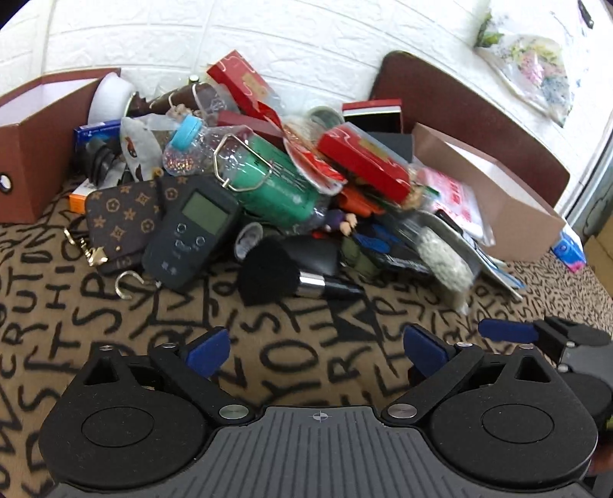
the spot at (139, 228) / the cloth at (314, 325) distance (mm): 159
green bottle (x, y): (276, 184)
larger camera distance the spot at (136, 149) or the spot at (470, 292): spot at (470, 292)
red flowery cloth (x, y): no red flowery cloth in this image
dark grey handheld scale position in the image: (191, 230)
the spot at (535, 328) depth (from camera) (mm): 178
